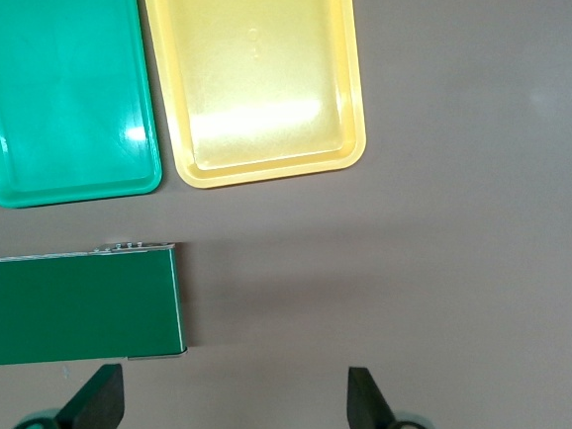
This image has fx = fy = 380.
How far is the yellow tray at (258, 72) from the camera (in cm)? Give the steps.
True span ≈ 26.5 cm
Edges: (164, 94), (359, 74)
Span in the image = √((359 − 164)² + (94 − 74)²) = 196 px
Distance from the camera = focal length × true span ÷ span in the image = 380 × 26.5 ÷ 196 = 51.4 cm
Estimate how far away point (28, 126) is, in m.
0.548
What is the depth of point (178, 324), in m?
0.532
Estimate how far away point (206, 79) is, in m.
0.534
